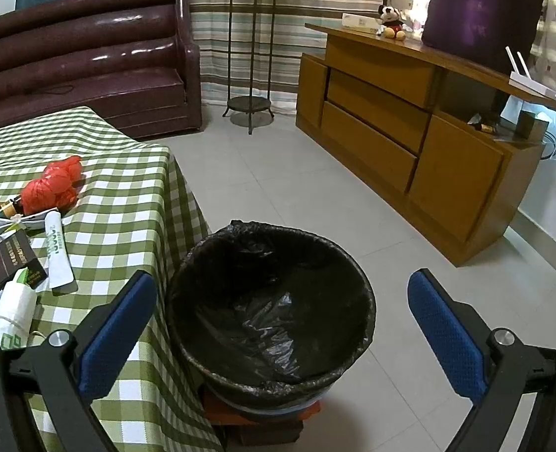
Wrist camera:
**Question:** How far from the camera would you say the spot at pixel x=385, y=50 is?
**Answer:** 98.3 centimeters, roughly.

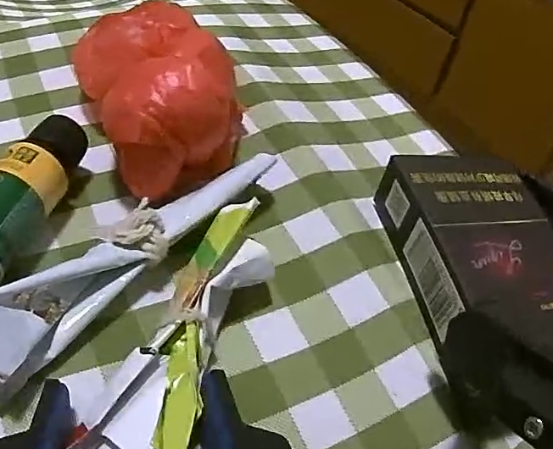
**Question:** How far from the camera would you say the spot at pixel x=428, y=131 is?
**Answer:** 23.8 centimeters, roughly.

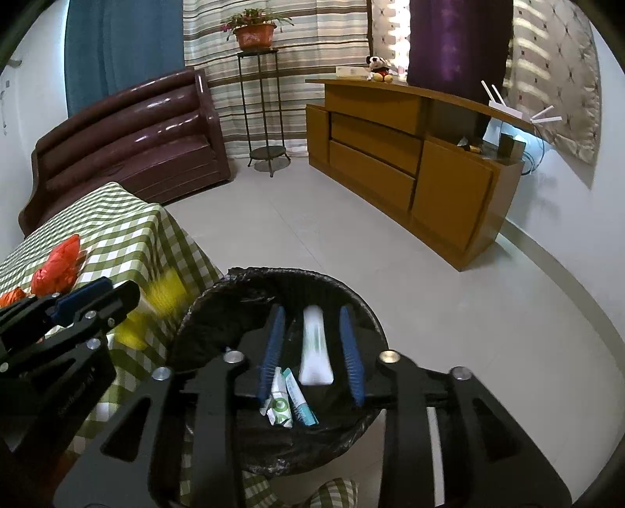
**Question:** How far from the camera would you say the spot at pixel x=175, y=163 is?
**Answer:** 135.4 centimeters, roughly.

